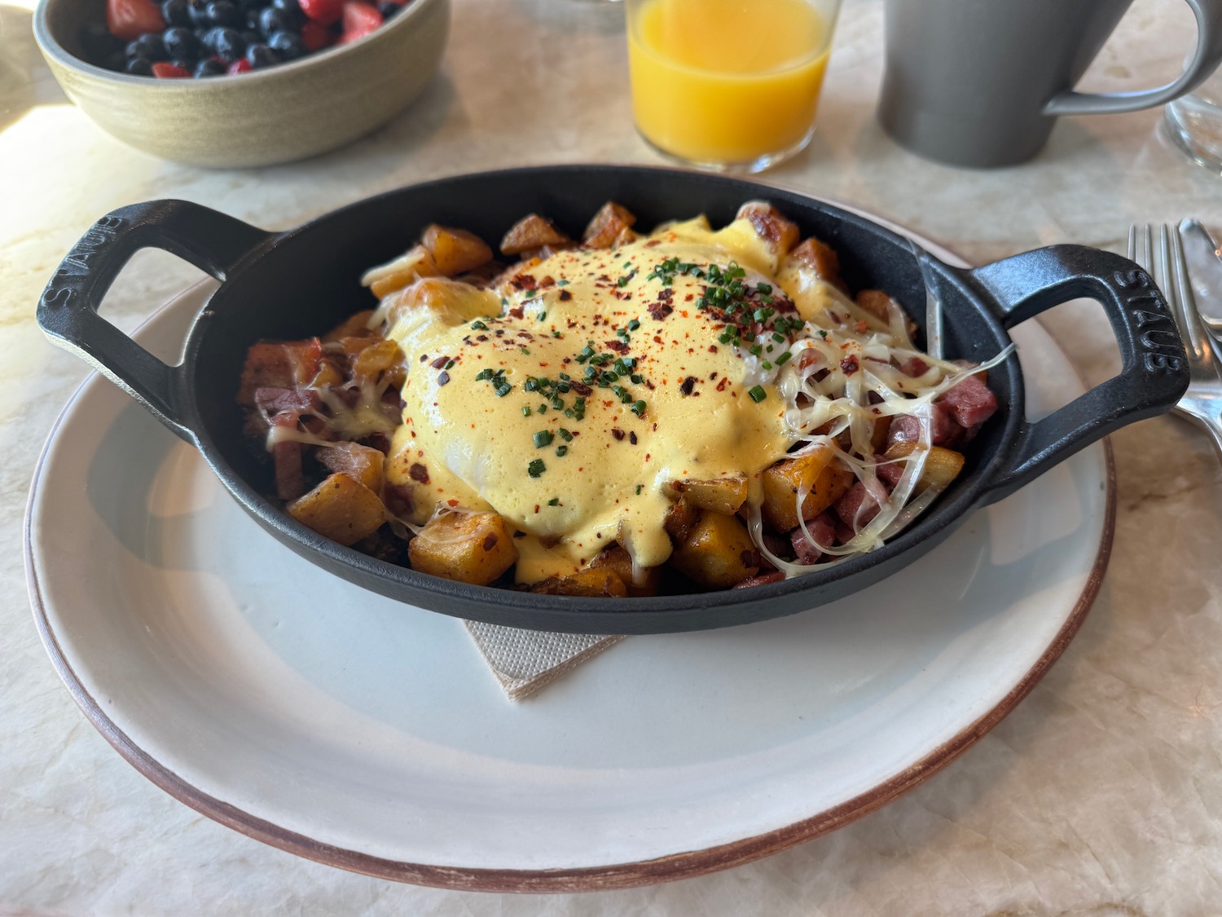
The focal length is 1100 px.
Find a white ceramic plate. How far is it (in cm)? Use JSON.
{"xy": [569, 756], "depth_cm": 25.0}
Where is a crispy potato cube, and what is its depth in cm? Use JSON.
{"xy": [464, 548], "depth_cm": 25.0}
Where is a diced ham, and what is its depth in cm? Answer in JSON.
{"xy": [279, 367], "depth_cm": 29.3}
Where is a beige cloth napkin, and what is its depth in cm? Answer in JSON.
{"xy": [533, 654], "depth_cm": 26.2}
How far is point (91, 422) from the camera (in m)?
0.302
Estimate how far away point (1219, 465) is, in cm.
30.8
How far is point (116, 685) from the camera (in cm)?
24.9
